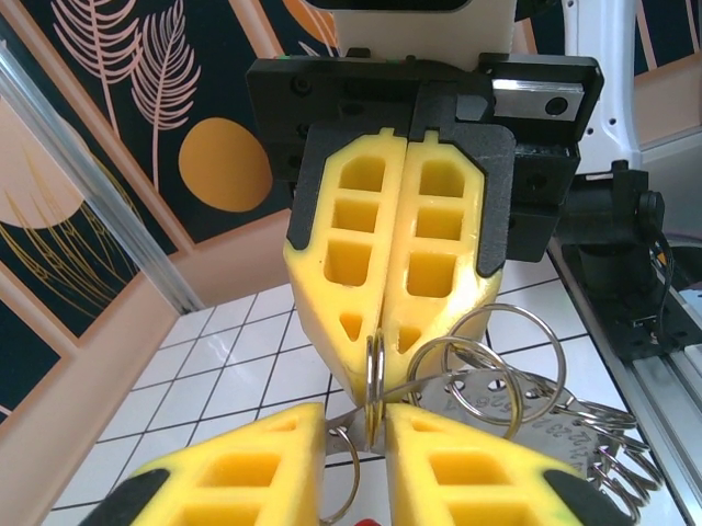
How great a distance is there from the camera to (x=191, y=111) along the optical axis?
743 millimetres

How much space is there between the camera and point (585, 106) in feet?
0.418

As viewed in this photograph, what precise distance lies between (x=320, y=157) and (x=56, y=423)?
74.1 cm

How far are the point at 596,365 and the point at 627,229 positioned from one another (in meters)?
0.130

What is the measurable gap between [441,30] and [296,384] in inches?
20.03

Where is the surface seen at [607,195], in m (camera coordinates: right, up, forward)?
(0.228, 0.062, 0.379)

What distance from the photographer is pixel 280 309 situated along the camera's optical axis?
748 mm

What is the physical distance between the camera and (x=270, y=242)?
2.843ft

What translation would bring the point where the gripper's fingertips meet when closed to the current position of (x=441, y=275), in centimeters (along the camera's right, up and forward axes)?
(2.1, 3.2, 1.1)

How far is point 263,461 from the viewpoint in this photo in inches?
2.82

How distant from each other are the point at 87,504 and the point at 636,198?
2.331 ft

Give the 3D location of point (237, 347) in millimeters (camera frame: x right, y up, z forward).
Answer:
(-181, -134, 706)

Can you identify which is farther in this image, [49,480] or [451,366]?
[49,480]

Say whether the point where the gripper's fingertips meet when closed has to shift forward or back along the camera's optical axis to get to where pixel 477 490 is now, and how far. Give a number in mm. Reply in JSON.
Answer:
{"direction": "back", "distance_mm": 35}

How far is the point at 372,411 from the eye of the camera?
9.2 centimetres

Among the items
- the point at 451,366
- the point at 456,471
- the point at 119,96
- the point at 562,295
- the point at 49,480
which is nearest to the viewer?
the point at 456,471

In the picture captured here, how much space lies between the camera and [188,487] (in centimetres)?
6.0

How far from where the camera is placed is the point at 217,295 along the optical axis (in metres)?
0.959

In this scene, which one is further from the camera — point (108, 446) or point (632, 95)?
point (108, 446)

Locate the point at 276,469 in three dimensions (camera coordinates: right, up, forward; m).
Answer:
(-0.011, -0.032, 0.068)

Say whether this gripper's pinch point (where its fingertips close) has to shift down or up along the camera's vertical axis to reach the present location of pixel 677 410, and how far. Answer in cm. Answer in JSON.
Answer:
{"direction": "down", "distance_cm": 8.3}

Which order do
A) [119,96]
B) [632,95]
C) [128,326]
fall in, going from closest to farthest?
[632,95], [119,96], [128,326]

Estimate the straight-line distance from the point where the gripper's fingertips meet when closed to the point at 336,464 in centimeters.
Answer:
38.8

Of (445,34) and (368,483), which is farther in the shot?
(368,483)

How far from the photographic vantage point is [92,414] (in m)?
0.695

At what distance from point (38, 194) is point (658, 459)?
0.907m
